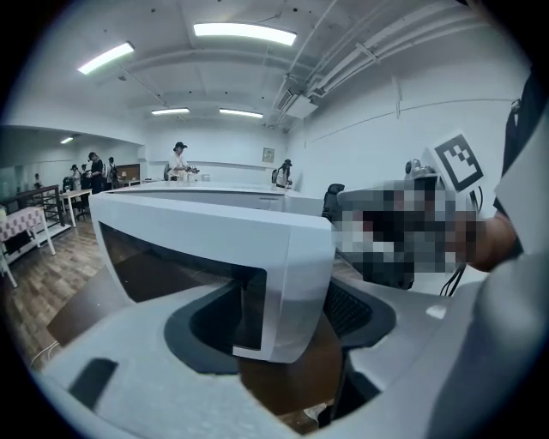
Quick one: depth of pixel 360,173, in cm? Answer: approximately 172.4 centimeters
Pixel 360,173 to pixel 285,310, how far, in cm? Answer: approximately 219.1 centimeters
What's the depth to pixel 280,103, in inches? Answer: approximately 101.3 inches
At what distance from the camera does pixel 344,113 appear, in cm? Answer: approximately 184.3 centimeters
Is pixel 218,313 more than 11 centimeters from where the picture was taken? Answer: no
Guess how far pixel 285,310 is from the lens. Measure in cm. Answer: approximately 7.4 centimeters
